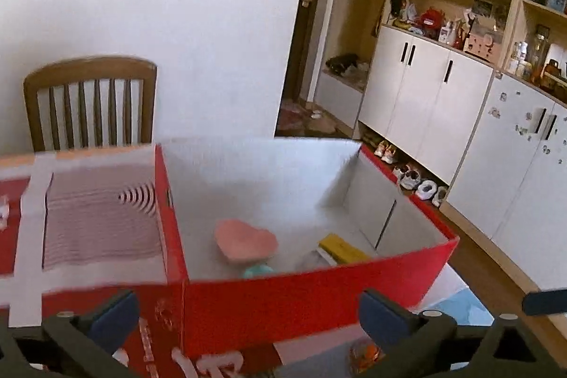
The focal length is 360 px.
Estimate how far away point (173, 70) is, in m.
1.158
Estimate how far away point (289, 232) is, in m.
0.458
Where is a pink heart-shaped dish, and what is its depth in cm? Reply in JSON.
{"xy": [245, 240], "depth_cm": 40.1}
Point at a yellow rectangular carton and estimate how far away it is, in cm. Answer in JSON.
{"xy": [341, 248], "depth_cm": 39.7}
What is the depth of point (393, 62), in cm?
220.6
